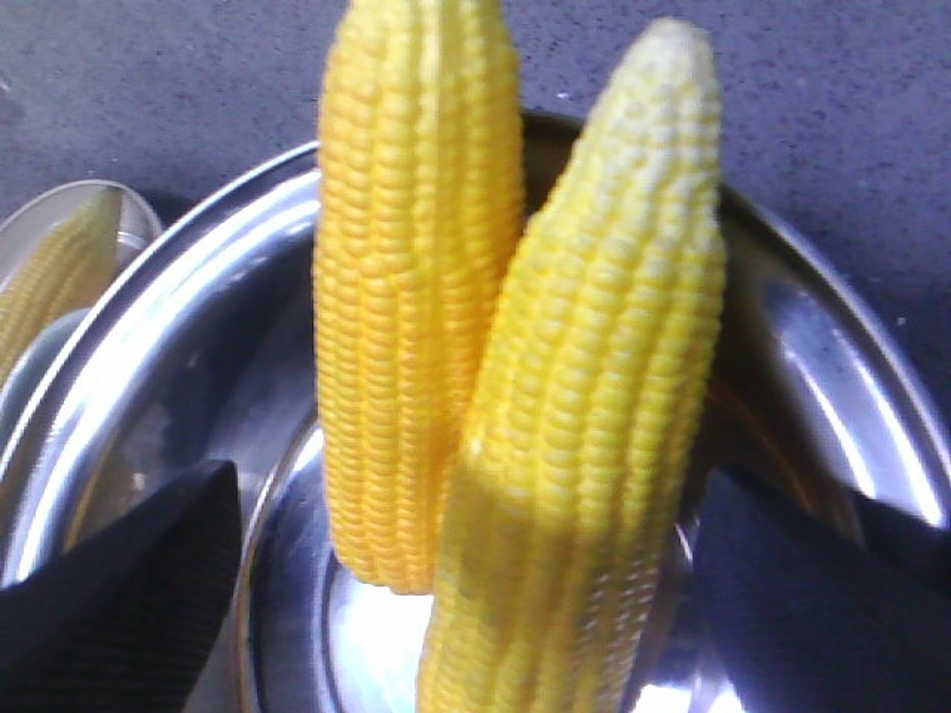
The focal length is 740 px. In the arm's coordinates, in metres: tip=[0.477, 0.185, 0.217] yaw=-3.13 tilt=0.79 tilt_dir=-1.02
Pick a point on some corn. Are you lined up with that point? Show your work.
Corn: pixel (583, 419)
Where the gripper would land if lowered vertically: (548, 528)
Offset right in the picture ≈ 0.010 m
Offset up in the picture ≈ 0.020 m
Picture right, in the arm's axes = (cos(yaw), sin(yaw)) = (cos(-3.13), sin(-3.13)) = (-1.000, -0.012)
Picture up, in the arm's axes = (-sin(yaw), cos(yaw)) = (0.012, -1.000)
Move = offset right × picture right + offset up × picture up = 0.010 × (-1.000, -0.012) + 0.020 × (0.012, -1.000) = (-0.010, -0.020) m
Goal = tip + move = (0.477, 0.185) + (-0.010, -0.020) = (0.467, 0.165) m
Length of the move = √((-0.010)² + (-0.020)²) = 0.022 m
Lined up (within 0.02 m)? 0.022 ≥ 0.02, so no
